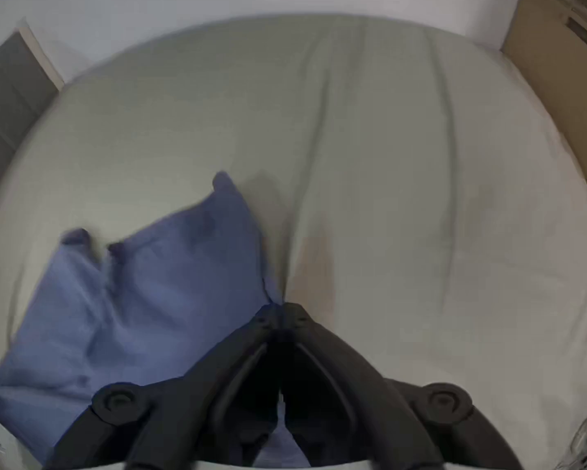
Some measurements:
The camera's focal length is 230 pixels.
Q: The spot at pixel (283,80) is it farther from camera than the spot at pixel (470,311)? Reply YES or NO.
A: YES.
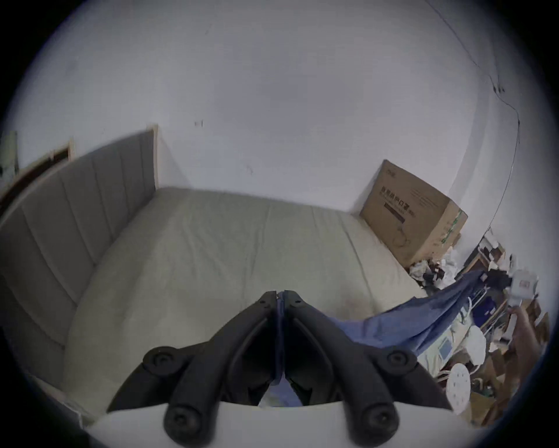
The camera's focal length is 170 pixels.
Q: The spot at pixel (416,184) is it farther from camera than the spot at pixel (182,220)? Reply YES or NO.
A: YES.
